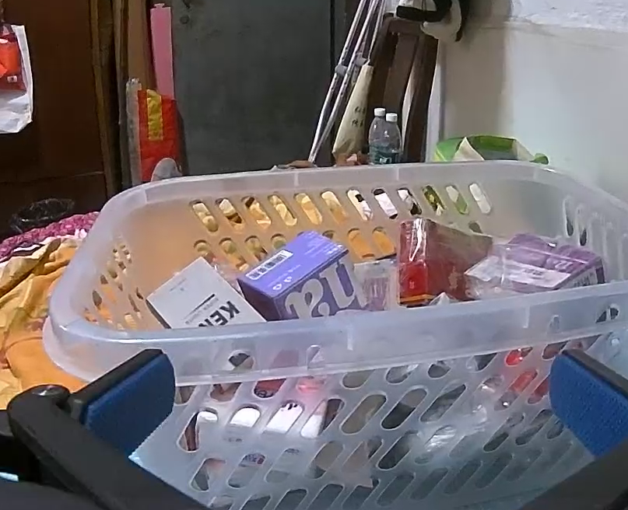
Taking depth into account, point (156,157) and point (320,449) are 2.40 meters apart.
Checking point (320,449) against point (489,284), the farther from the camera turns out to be point (489,284).
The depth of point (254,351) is 0.19 meters.
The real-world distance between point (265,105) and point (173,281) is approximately 2.47 meters.
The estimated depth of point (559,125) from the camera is 1.08 meters.
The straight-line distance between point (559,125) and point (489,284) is 0.96 meters.
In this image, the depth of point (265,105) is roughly 2.64 meters.
